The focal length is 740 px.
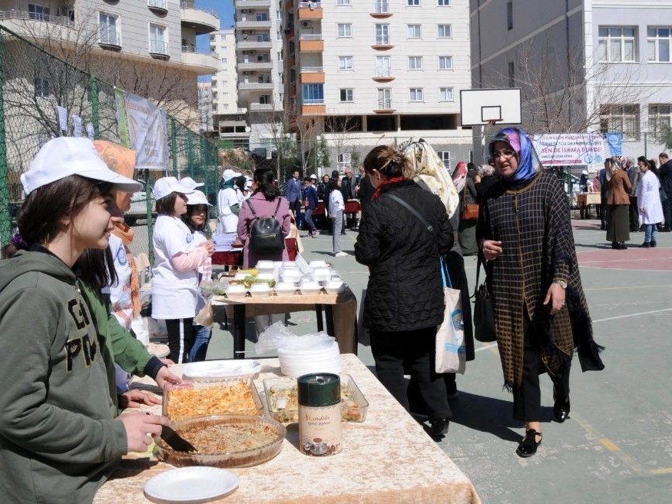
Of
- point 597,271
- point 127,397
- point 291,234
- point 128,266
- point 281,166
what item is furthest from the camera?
point 281,166

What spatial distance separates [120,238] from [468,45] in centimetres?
6830

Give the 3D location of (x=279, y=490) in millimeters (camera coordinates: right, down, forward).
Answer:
(-161, 684, 2121)

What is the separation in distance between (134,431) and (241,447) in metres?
0.36

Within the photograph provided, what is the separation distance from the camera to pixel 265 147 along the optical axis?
36762mm

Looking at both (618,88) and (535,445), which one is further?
(618,88)

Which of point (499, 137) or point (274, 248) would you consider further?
point (274, 248)

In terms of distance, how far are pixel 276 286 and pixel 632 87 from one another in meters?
35.9

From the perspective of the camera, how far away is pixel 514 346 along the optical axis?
479 cm

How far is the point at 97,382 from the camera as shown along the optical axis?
215 cm

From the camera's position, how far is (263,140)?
39425 mm

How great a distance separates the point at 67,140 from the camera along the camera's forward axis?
2152 millimetres

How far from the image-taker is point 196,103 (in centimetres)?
4106

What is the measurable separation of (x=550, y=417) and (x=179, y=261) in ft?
10.2

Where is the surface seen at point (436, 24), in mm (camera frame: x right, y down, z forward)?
(9282, -20931, 67896)

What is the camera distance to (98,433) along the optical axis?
2.01 meters

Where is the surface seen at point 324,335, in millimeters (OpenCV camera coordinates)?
(-55, 400, 3549)

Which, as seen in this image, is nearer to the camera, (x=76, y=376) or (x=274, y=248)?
(x=76, y=376)

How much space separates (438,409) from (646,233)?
1267cm

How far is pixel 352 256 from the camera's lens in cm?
1679

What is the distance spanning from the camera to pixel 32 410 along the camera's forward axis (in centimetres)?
188

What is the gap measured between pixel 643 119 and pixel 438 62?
3282cm

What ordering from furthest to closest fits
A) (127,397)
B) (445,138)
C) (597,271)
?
(445,138) > (597,271) > (127,397)
